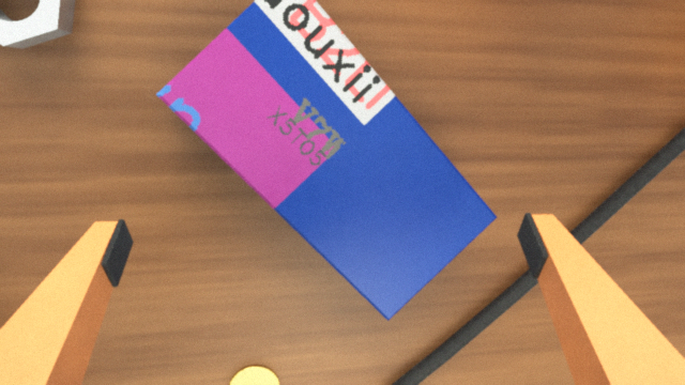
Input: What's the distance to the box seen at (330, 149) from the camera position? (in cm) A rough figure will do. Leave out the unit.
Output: 14
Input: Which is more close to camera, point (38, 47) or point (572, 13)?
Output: point (38, 47)
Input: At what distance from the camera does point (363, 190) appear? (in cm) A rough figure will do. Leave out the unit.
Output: 15
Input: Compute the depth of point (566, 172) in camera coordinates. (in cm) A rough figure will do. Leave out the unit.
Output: 20
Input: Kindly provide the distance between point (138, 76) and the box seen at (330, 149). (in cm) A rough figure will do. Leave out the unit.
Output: 7
